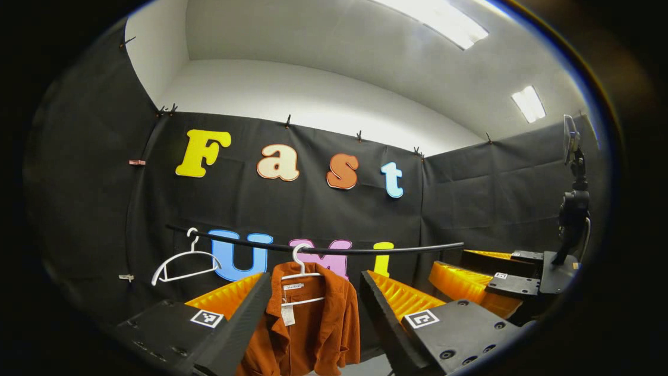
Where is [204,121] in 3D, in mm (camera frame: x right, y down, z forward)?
(-798, -473, 912)

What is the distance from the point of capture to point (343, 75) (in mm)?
2026

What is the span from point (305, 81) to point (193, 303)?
7.394 ft

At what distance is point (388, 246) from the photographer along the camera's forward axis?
1.067 meters

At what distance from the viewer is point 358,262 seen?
3.256ft

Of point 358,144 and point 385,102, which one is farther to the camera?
point 385,102

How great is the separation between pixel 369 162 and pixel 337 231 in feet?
1.746

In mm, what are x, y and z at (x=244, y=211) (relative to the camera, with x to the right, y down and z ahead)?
(-448, 137, 875)

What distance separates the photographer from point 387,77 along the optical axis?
1.959m

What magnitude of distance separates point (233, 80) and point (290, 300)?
219.1cm

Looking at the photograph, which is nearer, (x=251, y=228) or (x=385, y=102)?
(x=251, y=228)

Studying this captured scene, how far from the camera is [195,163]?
0.832 metres

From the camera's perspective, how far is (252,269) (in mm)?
808

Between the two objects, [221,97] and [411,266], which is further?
[221,97]

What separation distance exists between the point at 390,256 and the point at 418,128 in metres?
1.724

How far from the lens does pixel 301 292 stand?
0.441m

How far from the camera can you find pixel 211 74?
144.9cm
